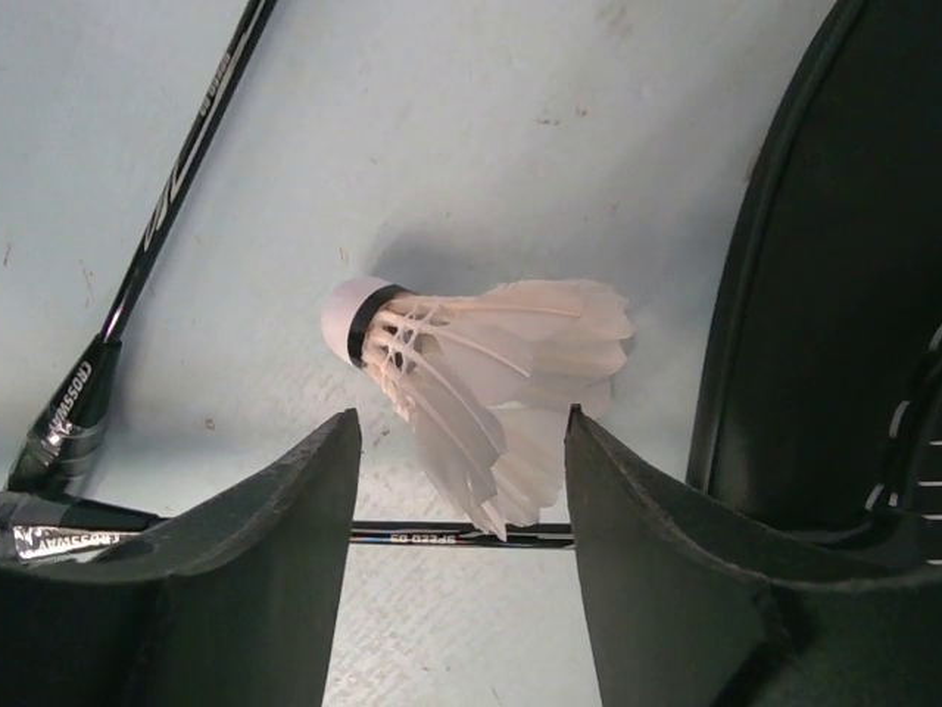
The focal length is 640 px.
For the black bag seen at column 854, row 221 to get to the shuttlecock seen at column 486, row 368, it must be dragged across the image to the left.
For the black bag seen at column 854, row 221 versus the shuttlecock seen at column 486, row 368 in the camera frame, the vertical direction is up.
